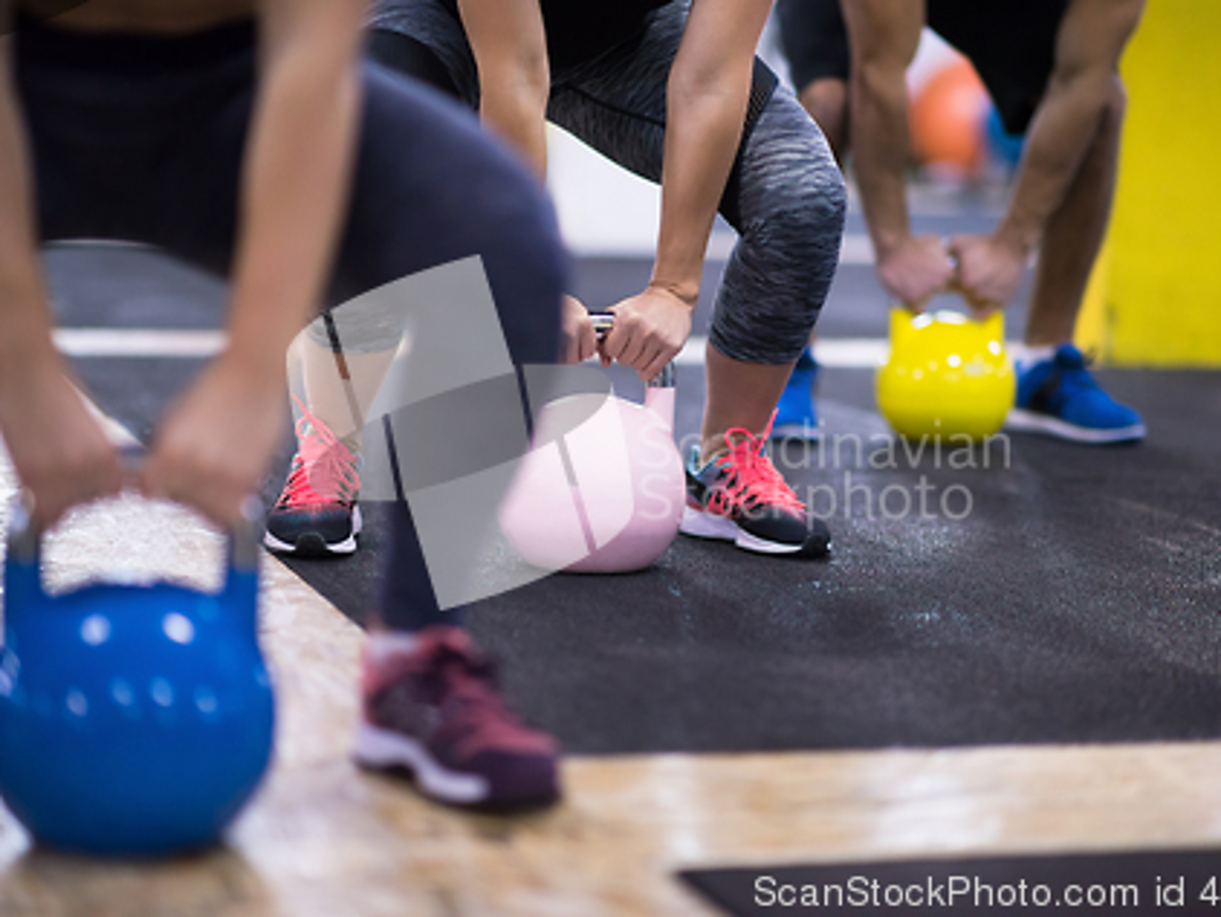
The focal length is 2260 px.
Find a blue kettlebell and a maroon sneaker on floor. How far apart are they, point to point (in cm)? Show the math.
Blue kettlebell: at (128, 704), depth ≈ 178.3 cm
Maroon sneaker on floor: at (452, 727), depth ≈ 191.9 cm
Difference in the image plane ≈ 24.8 cm
Depth difference = 191.9 - 178.3 = 13.6 cm
Distance = √(difference in the image plane² + depth difference²) = √(24.8² + 13.6²) = 28.3 cm
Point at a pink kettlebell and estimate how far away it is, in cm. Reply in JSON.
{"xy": [600, 484], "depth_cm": 246.5}
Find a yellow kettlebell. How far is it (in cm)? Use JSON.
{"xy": [944, 377], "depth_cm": 321.5}
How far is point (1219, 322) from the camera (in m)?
4.315
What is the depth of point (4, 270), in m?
1.819
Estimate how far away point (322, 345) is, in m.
2.603
